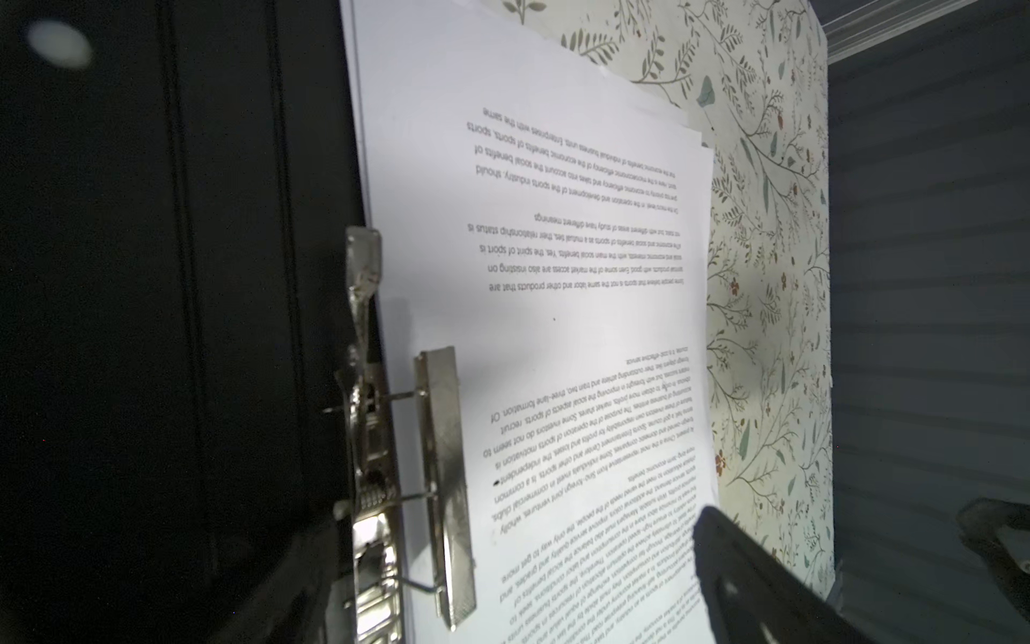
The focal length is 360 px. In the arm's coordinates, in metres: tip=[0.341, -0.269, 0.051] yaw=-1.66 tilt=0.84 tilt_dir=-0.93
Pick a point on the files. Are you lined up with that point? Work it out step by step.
Files: pixel (557, 279)
Where the gripper would land if lowered straight down: (477, 509)
Offset right in the image ≈ 0.049 m
Offset up in the image ≈ 0.071 m
Image right, in the arm's axes = (cos(yaw), sin(yaw)) = (cos(-1.66), sin(-1.66)) = (-0.089, -0.996)
Image up, in the arm's axes = (-sin(yaw), cos(yaw)) = (0.996, -0.089)
Move = offset right * image right + offset up * image up = 0.049 * (-0.089, -0.996) + 0.071 * (0.996, -0.089) = (0.066, -0.055) m
Target = tip + move = (0.341, -0.269) + (0.066, -0.055) = (0.407, -0.324) m
Length of the move = sqrt(0.066^2 + (-0.055)^2) = 0.086 m
Lined up (within 0.02 m)? 0.086 >= 0.02, so no
